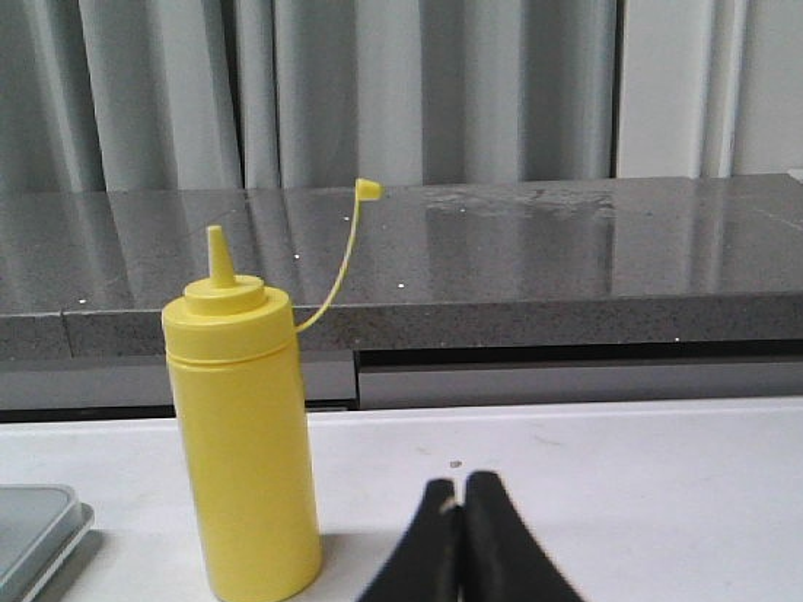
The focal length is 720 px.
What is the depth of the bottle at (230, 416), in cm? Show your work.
Real size: about 5.8 cm
Endpoints: (179, 423), (304, 407)
Size in pixels = sqrt((304 - 179)^2 + (423 - 407)^2) = 126 px
Distance = focal length * real size / size in pixels = 720 * 5.8 / 126 = 33.1 cm
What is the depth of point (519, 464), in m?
0.52
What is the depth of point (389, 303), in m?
0.57
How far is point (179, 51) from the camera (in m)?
1.08
